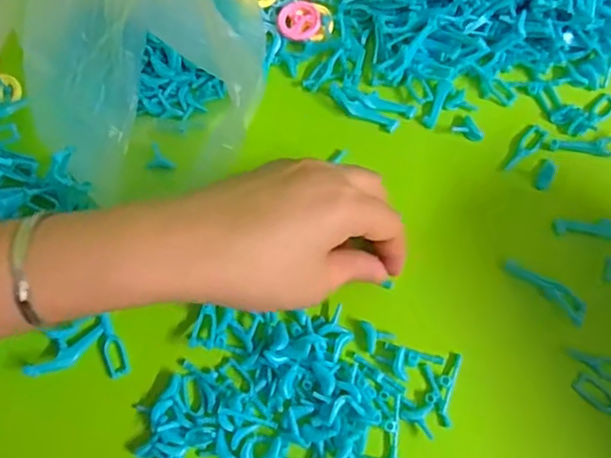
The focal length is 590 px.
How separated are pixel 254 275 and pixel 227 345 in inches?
3.42

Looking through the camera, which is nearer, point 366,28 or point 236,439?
point 236,439

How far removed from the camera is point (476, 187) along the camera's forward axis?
0.369 meters

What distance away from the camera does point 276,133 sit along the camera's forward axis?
0.376m

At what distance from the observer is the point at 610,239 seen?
349 mm

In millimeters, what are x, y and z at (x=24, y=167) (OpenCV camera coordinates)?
(-174, -38, 361)

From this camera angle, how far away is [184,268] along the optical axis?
27.1cm

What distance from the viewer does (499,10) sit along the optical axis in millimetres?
368

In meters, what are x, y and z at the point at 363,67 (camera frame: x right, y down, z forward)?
(0.039, -0.108, 0.385)

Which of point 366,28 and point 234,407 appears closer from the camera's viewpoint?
point 234,407

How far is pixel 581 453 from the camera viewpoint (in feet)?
1.140

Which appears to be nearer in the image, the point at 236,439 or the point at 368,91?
the point at 236,439

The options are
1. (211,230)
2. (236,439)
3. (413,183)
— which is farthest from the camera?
(413,183)

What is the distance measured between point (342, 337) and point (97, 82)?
7.63 inches

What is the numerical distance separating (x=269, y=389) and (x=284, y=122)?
0.164 meters

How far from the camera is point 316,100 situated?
0.383m

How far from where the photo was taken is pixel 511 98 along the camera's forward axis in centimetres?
37.5

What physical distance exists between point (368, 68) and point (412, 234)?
11.4cm

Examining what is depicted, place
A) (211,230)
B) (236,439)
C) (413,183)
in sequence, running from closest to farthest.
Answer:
(211,230) → (236,439) → (413,183)

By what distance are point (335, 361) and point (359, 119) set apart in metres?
0.152

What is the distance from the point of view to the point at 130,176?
14.25 inches

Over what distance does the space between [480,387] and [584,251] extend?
10.4cm

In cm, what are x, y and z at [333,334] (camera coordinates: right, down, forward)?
(1.6, 5.9, 34.1)
